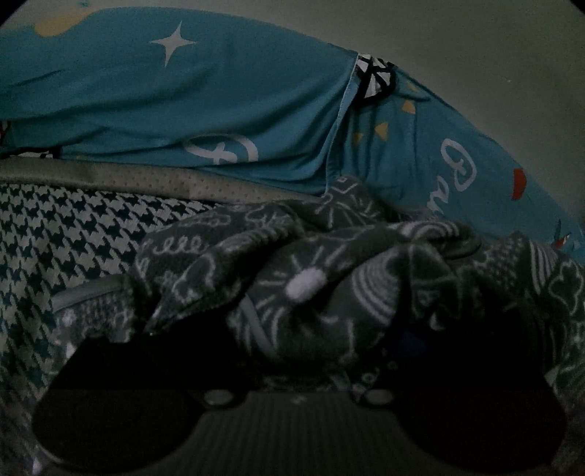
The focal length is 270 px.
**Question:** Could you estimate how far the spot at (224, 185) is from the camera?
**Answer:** I'd estimate 258 mm.

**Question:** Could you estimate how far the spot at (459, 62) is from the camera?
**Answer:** I'd estimate 273 mm.

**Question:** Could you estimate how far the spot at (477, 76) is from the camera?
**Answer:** I'd estimate 286 mm.

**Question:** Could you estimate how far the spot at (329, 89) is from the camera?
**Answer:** I'd estimate 237 mm.

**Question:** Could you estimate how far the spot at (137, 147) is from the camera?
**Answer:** I'd estimate 226 mm.

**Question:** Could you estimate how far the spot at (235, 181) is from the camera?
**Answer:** I'd estimate 263 mm.

